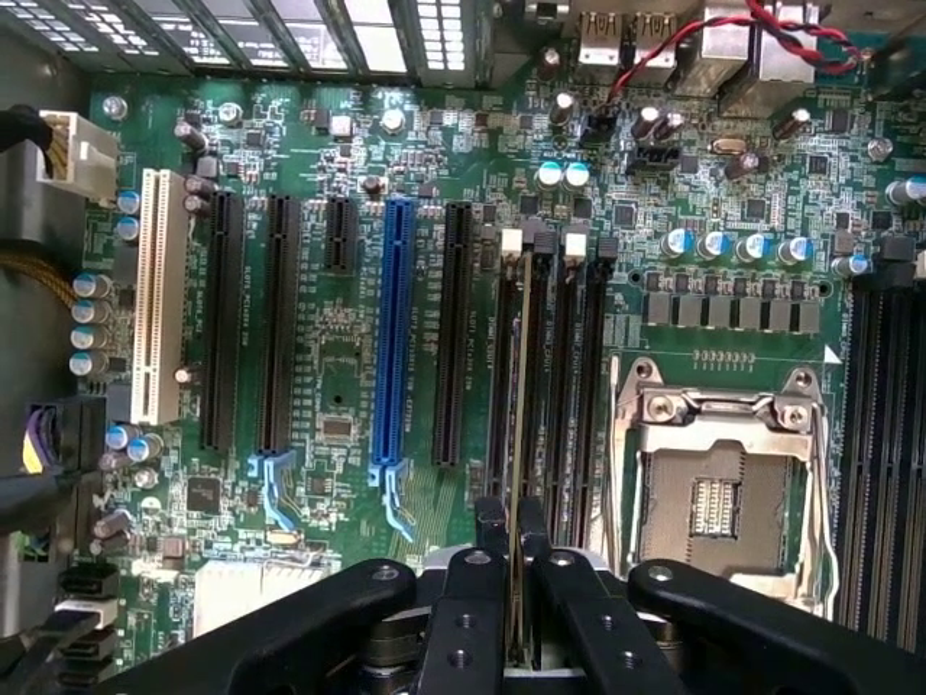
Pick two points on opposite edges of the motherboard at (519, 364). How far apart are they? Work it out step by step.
Real size ≈ 26.8 cm
Opposite edges: (77, 372), (847, 359)
Size in the image = √((847 - 77)² + (372 - 359)²) = 770 px
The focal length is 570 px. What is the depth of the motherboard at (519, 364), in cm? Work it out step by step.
Depth = focal length × real size / size in the image = 570 × 26.8 / 770 = 19.8 cm
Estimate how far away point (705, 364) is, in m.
0.20
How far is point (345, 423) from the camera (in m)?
0.20
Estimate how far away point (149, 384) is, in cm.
18.9
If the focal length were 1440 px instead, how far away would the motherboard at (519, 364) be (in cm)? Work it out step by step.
Depth = focal length × real size / size in the image = 1440 × 26.8 / 770 = 50.1 cm
